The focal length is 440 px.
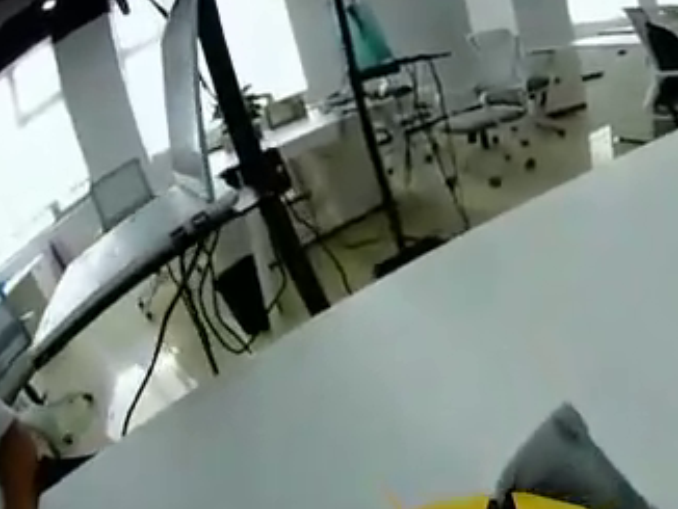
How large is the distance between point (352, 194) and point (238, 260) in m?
1.08

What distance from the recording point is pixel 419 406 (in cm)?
25.5

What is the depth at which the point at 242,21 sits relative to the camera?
12.058 feet

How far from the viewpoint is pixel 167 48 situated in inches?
21.53

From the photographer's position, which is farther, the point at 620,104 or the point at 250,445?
the point at 620,104

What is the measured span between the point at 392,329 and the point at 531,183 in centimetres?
233.0

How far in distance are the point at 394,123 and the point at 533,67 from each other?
1892 millimetres

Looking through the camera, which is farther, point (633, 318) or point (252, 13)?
point (252, 13)

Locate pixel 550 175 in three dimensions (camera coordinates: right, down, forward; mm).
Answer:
(1235, -502, 2376)

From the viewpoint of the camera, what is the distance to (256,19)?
3692 mm

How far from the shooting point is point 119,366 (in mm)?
2447

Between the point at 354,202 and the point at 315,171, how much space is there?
0.33 meters

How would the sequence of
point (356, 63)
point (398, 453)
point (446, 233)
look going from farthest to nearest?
point (446, 233), point (356, 63), point (398, 453)

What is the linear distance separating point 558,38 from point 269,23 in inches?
106.31

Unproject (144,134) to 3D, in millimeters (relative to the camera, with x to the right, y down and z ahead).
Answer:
(-1984, -1163, 3886)

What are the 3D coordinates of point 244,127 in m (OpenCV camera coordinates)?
(-0.132, -0.163, 0.551)

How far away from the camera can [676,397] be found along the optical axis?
0.17 meters

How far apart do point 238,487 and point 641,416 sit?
251mm

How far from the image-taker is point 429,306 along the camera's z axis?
1.141 ft

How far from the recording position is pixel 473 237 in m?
0.42

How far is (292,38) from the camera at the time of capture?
12.475 ft

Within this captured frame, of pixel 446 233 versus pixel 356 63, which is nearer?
pixel 356 63

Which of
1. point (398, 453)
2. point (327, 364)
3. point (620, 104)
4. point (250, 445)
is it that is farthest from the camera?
point (620, 104)
